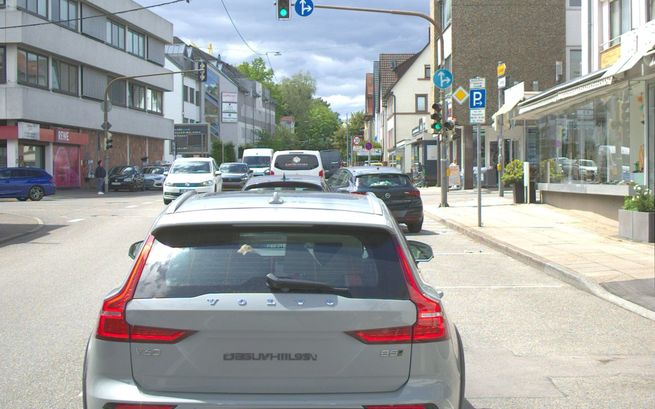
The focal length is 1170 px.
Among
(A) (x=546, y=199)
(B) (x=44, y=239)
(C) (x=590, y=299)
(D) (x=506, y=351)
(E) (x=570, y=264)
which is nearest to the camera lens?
(D) (x=506, y=351)

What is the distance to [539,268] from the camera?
1804 cm

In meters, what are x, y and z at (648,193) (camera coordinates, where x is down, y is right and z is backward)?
(-0.13, 6.07, -21.98)

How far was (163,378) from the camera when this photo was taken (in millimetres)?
5025

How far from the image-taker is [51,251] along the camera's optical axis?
21841 mm

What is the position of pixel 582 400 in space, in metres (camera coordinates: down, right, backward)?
(1.41, 1.83, -8.31)

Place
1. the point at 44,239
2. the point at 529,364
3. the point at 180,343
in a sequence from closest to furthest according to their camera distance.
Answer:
the point at 180,343
the point at 529,364
the point at 44,239

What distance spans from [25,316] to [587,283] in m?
7.13

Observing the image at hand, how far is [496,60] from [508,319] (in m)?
40.4

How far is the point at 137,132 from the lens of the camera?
254 ft

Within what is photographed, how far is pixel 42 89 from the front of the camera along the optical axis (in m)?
57.2

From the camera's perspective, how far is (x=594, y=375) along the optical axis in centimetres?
924

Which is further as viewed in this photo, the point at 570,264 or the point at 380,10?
the point at 380,10

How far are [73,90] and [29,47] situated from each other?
6956 millimetres

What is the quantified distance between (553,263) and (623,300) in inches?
139

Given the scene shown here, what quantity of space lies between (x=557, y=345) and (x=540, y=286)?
16.3 feet

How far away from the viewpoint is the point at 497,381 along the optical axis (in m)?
8.92

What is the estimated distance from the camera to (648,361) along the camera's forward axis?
9.95 metres

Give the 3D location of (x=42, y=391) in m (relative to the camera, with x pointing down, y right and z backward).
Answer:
(1.38, -2.06, -8.51)

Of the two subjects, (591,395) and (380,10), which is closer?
(591,395)

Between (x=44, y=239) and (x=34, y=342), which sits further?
(x=44, y=239)

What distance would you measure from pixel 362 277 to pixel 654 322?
6292mm

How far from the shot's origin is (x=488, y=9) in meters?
51.9
